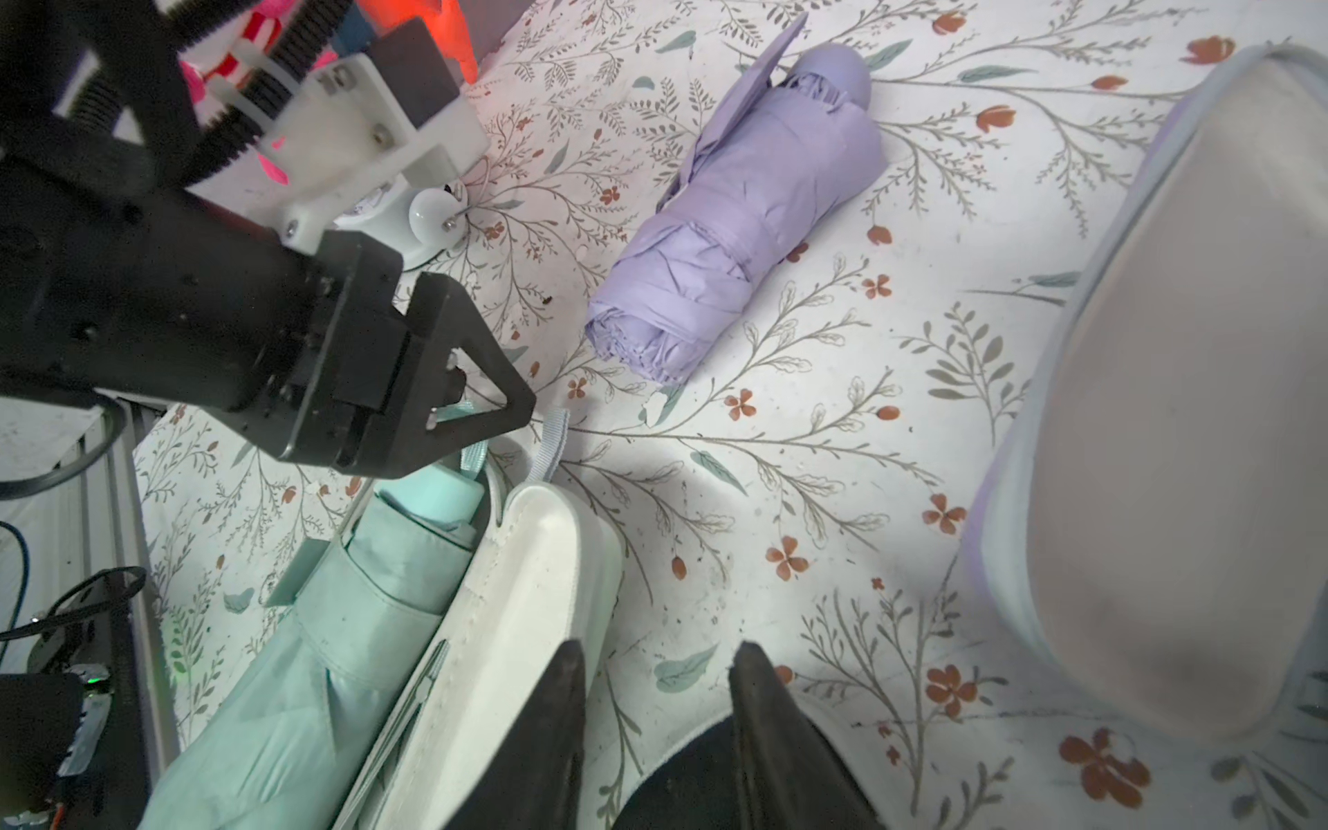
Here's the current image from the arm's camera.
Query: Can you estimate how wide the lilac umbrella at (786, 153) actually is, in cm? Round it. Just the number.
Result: 6
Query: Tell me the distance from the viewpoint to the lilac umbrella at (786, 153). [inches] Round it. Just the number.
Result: 8
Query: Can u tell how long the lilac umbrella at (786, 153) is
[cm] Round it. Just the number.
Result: 17
